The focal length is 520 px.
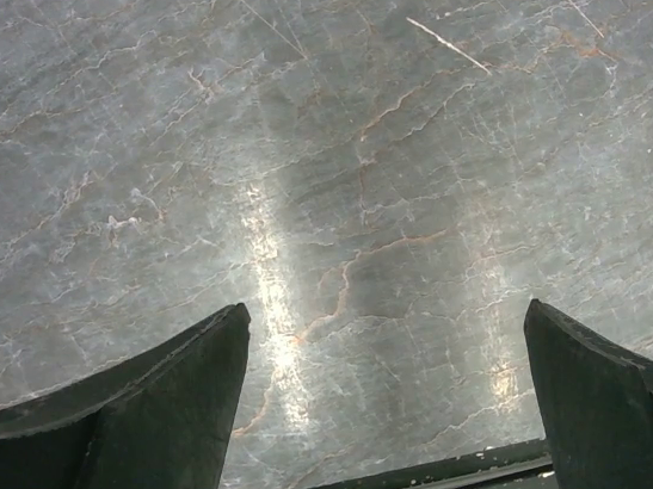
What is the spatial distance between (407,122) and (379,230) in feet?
0.261

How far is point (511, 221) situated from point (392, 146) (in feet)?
0.346

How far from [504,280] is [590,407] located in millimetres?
294

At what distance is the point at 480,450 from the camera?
0.399 metres

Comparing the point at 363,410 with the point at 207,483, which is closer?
the point at 207,483

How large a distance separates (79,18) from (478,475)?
439 millimetres

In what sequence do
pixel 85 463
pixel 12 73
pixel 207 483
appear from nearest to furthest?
pixel 85 463 → pixel 207 483 → pixel 12 73

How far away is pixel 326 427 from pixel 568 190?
0.845ft

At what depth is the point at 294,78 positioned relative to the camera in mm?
354

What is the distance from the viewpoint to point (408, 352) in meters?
0.385

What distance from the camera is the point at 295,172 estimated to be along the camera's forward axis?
0.364 metres

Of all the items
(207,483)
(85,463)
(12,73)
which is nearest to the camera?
(85,463)

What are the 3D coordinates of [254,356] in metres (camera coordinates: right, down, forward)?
(-0.051, 0.081, 0.384)

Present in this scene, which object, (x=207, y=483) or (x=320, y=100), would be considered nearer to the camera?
(x=207, y=483)

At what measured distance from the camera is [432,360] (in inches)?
15.22

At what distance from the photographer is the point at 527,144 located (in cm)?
36.2

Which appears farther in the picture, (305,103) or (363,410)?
(363,410)

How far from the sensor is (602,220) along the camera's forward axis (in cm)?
37.1

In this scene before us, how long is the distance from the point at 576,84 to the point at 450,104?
0.313 ft

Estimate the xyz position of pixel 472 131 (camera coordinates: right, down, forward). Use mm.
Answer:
(105, -81, 360)

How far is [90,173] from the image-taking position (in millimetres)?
363

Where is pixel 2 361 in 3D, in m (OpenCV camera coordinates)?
(-0.221, 0.081, 0.382)

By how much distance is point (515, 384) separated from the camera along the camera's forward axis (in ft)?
1.281
